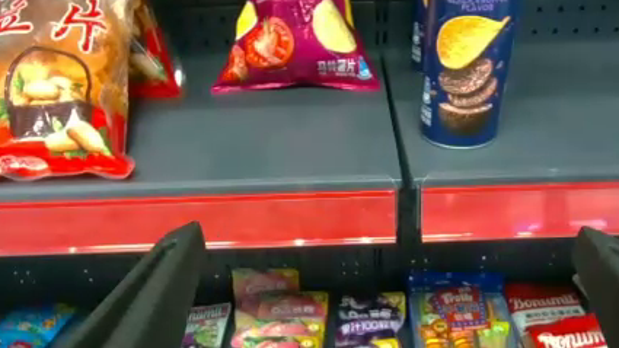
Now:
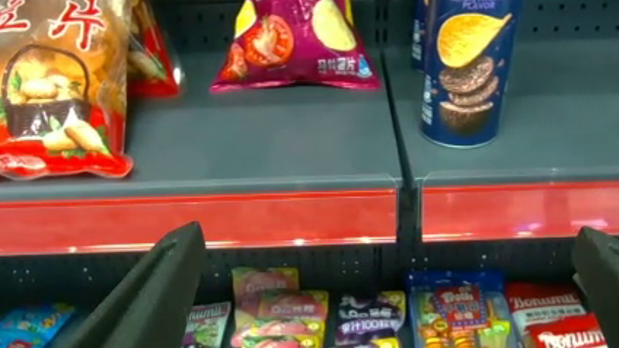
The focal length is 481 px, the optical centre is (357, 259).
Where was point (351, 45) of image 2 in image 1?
[351, 47]
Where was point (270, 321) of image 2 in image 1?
[270, 321]
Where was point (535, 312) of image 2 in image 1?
[534, 313]
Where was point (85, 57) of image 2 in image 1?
[87, 59]
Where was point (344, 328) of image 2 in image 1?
[344, 329]
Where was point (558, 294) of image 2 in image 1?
[558, 295]
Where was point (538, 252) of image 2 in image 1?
[537, 253]
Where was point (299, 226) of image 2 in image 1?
[299, 226]
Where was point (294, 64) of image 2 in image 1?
[295, 66]
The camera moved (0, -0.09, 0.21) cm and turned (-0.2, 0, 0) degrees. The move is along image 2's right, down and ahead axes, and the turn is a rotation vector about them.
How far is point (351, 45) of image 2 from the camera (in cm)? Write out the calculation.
Same point in image 1: (351, 47)
Lens distortion: small
Corrected for the turn = (351, 47) rotated by (0.2, 0, 0) degrees = (351, 45)
Parallax in x = 351 - 351 = 0 px, too small to triangulate
Depth by eye ≈ 46.6 cm
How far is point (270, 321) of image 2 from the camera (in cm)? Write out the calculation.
Same point in image 1: (270, 321)
Lens distortion: small
Corrected for the turn = (270, 321) rotated by (0.2, 0, 0) degrees = (270, 319)
Parallax in y = 319 - 321 = -2 px, too small to triangulate
Depth by eye ≈ 73.7 cm
